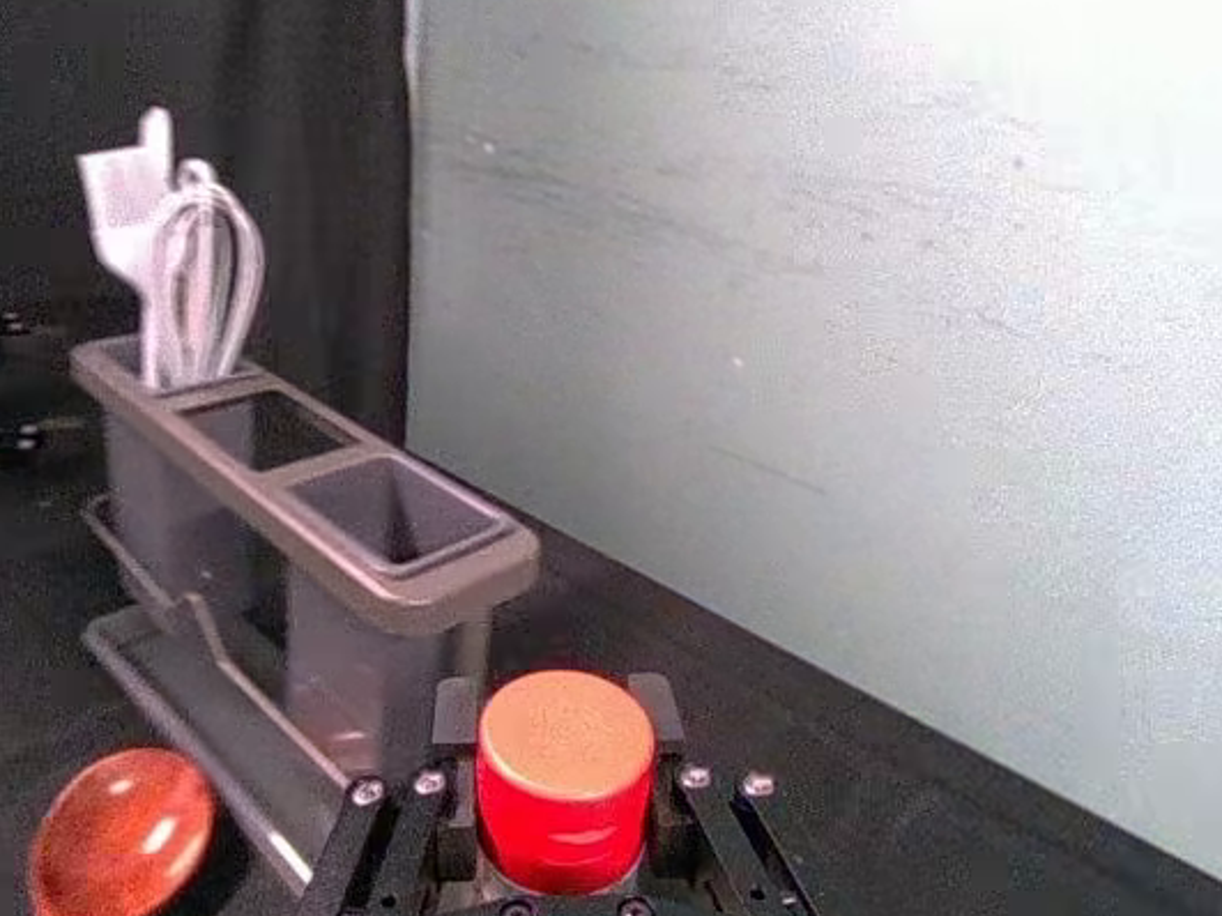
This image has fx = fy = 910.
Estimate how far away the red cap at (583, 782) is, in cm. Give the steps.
Real size: about 2.5 cm
Edges: (477, 782), (654, 782)
Size in the image = 654 - 477 = 177 px
Distance = focal length * real size / size in the image = 910 * 2.5 / 177 = 12.9 cm
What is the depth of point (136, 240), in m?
0.37
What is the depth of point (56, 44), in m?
0.82
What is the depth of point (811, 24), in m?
0.70
